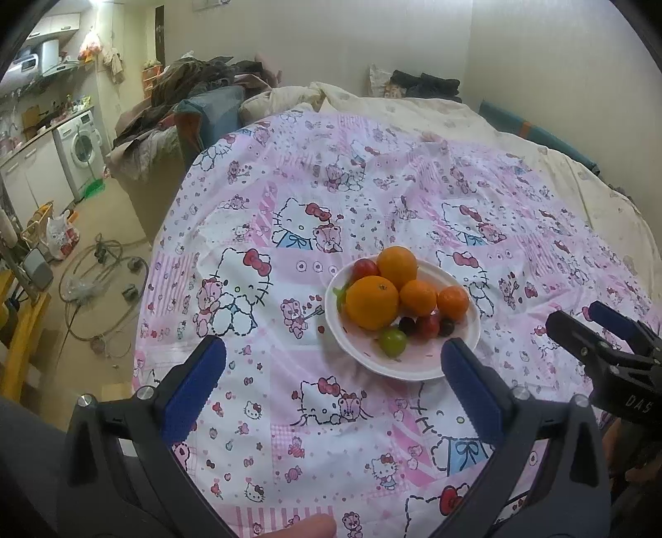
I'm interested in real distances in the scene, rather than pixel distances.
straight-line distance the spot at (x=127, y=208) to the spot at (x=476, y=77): 2609 millimetres
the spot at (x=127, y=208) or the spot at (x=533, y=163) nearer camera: the spot at (x=533, y=163)
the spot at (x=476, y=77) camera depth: 1218 millimetres
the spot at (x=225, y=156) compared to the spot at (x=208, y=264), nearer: the spot at (x=208, y=264)
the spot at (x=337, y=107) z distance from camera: 836 millimetres
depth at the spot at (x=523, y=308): 328 millimetres
